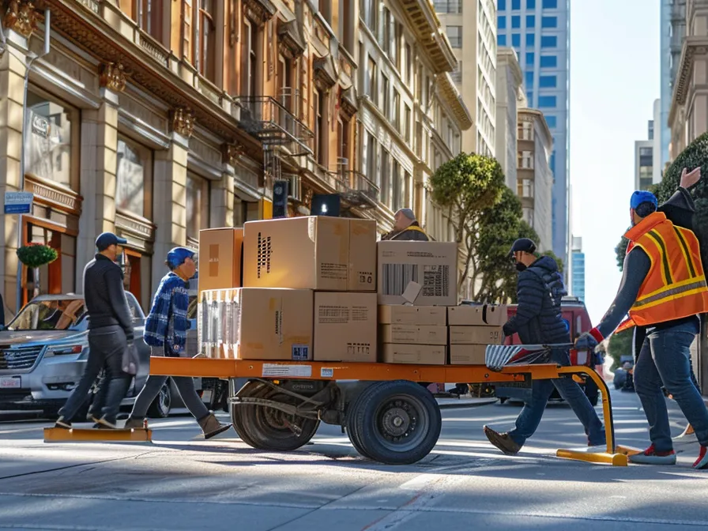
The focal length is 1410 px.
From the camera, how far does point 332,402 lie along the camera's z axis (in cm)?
999

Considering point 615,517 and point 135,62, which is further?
point 135,62

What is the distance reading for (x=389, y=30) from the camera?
192ft

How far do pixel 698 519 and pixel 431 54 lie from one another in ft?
206

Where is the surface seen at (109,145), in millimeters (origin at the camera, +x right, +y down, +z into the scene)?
(-4822, -2360, 27781)

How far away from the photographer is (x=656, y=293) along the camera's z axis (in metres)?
9.36

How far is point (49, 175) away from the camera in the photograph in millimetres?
26083

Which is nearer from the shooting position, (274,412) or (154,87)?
(274,412)

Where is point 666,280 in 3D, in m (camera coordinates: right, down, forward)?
(2.07, 0.10, 9.39)

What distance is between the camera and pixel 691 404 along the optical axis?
9.28 m

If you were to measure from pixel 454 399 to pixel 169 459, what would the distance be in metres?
22.5

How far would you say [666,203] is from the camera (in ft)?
31.4

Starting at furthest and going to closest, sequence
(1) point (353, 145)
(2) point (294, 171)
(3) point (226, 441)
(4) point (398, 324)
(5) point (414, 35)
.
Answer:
(5) point (414, 35) → (1) point (353, 145) → (2) point (294, 171) → (3) point (226, 441) → (4) point (398, 324)

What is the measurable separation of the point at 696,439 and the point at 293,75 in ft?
105

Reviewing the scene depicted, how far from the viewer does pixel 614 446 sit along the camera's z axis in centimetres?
991

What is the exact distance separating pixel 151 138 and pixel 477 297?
109 ft

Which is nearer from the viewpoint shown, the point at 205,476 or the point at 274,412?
the point at 205,476

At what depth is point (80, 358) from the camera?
15679 millimetres

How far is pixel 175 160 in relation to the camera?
3187 centimetres

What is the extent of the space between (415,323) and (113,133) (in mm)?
19267

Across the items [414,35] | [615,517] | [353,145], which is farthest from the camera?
[414,35]

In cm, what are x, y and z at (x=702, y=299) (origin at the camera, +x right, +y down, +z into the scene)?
(228, 23, 931)

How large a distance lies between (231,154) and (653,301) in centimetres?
2769
